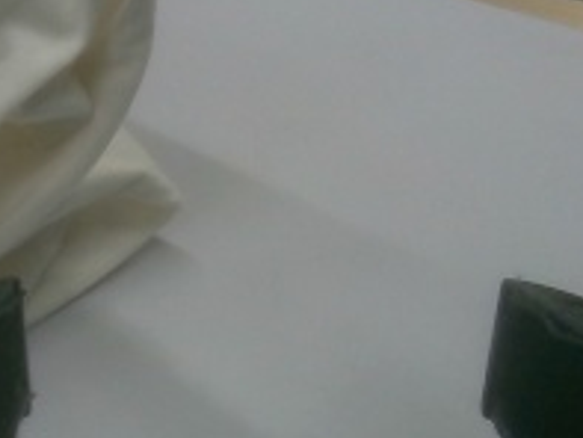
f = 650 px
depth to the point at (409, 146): 30.8 centimetres.
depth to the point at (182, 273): 23.5 centimetres.
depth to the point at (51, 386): 19.3 centimetres.
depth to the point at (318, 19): 40.6 centimetres.
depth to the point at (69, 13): 16.7 centimetres.
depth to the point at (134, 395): 19.3 centimetres.
